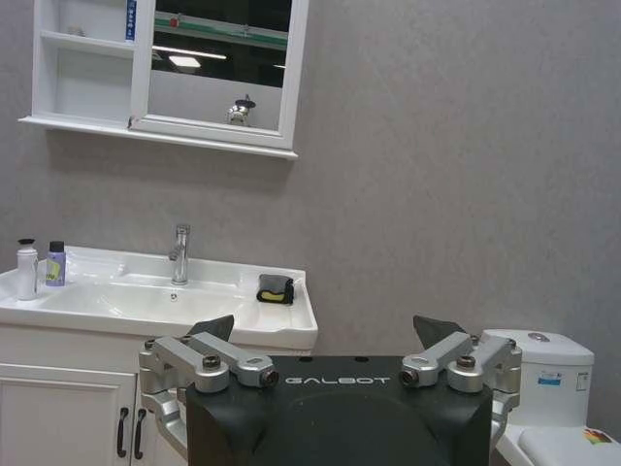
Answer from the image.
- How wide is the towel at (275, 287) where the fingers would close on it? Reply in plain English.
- Width-wise, the towel at (275, 287) comes in at 10.5 cm.
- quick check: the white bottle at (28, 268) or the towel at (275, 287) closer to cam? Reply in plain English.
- Of the white bottle at (28, 268) and the towel at (275, 287), the lower depth value goes to the white bottle.
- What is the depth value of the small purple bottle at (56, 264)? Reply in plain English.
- The small purple bottle at (56, 264) has a depth from the camera of 102.0 cm.
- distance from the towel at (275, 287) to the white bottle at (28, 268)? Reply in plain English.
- The segment joining the towel at (275, 287) and the white bottle at (28, 268) has a length of 62.6 cm.
